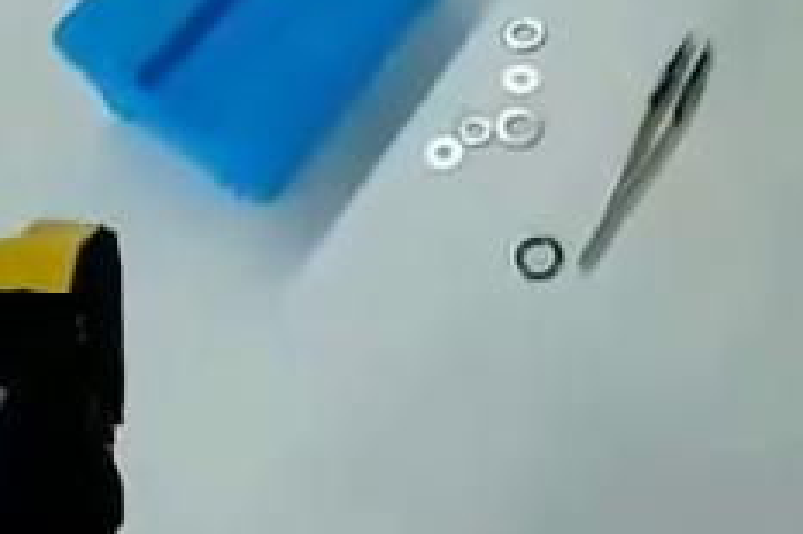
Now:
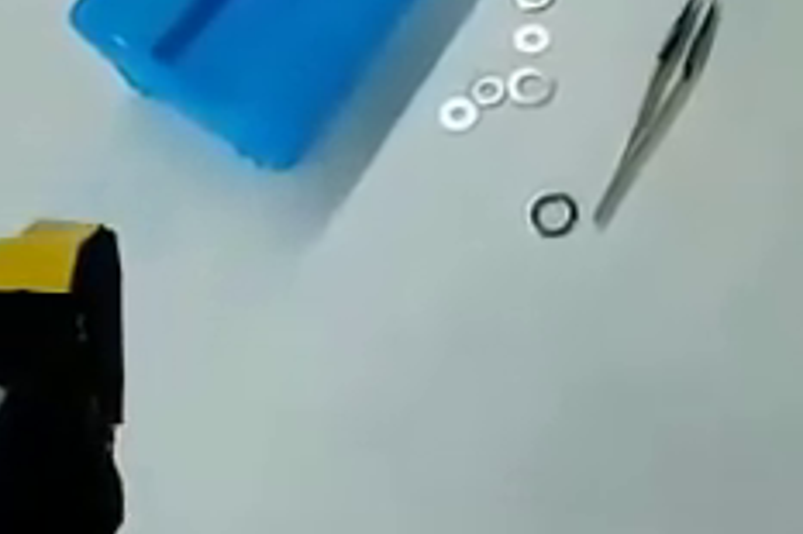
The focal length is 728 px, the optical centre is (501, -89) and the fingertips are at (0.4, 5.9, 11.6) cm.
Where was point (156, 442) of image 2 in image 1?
[152, 452]
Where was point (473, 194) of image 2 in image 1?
[458, 233]
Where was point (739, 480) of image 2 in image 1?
[724, 520]
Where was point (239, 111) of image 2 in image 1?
[221, 141]
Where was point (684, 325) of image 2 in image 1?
[669, 369]
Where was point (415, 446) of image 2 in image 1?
[395, 480]
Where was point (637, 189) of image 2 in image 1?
[624, 234]
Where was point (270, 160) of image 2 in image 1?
[251, 191]
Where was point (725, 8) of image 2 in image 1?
[717, 53]
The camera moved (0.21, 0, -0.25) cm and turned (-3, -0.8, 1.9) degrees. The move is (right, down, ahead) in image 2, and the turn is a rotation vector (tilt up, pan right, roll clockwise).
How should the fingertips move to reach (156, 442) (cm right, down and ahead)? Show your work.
In image 1: (152, 452)
Lens distortion: too large to triangulate
Depth by eye ≈ 19.1 cm
Right of the camera ≈ -12.6 cm
Down from the camera ≈ 19.5 cm
Offset = (right, down, depth) − fingertips = (-12.6, 19.5, 19.1) − (0.4, 5.9, 11.6) = (-13.0, 13.6, 7.5) cm
Between the fingers? no
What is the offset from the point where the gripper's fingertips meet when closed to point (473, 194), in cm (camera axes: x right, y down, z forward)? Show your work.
In image 1: (458, 233)
Lens distortion: too large to triangulate
Depth by eye ≈ 26.8 cm
Right of the camera ≈ -1.1 cm
Down from the camera ≈ 11.0 cm
Offset = (right, down, depth) − fingertips = (-1.1, 11.0, 26.8) − (0.4, 5.9, 11.6) = (-1.5, 5.1, 15.2) cm
Between the fingers? no
